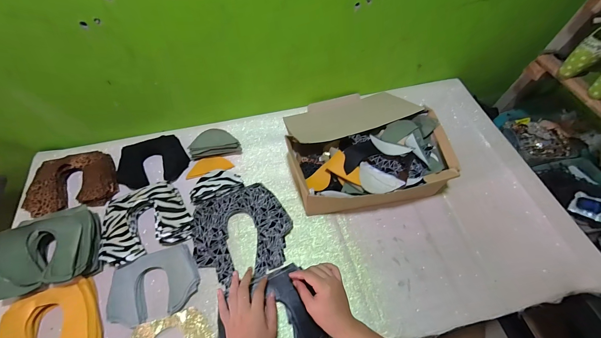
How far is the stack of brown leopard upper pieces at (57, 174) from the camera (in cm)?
59.1
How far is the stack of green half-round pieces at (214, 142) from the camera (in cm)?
64.6
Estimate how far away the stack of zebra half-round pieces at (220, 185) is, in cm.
59.5
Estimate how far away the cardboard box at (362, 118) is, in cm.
62.8
